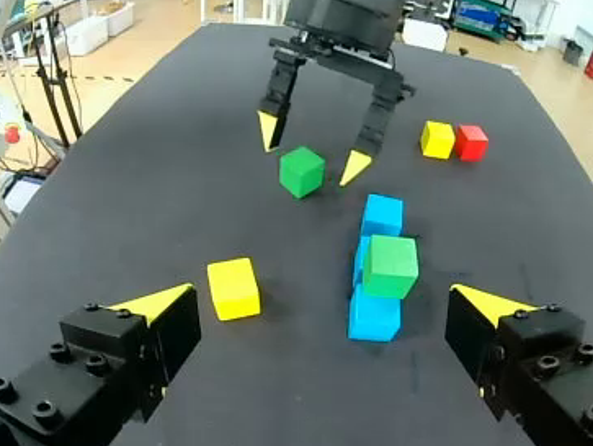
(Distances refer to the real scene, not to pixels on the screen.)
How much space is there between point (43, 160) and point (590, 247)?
79.03 inches

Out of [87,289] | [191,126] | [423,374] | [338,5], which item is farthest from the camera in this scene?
[191,126]

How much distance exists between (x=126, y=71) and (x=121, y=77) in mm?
111

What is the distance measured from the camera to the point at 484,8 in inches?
117.31

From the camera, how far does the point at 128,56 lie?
2.223 metres

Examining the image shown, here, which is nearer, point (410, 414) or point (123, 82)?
point (410, 414)

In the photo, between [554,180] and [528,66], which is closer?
[554,180]

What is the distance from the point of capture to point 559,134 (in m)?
0.429

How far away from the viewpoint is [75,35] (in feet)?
6.900

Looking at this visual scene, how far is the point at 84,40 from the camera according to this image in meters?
2.167

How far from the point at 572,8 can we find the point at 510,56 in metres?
1.833

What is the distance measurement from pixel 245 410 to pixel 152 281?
12.0 centimetres

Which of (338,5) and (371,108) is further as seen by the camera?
(371,108)

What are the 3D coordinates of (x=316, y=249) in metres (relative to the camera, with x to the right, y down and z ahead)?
(0.016, 0.022, 0.283)

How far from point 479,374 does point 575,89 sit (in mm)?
3892

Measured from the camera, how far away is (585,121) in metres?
2.020

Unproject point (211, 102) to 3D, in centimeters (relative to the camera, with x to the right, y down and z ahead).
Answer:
(-11.3, -15.2, 41.9)

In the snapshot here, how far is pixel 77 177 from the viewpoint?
318 millimetres

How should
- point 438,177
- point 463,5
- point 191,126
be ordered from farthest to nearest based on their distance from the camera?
1. point 463,5
2. point 191,126
3. point 438,177

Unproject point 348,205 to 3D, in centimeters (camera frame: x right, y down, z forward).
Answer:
(4.8, -1.6, 31.6)

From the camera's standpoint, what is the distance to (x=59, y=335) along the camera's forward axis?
8.33 inches

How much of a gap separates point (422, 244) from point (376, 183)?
82mm

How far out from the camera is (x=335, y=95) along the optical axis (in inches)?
17.56
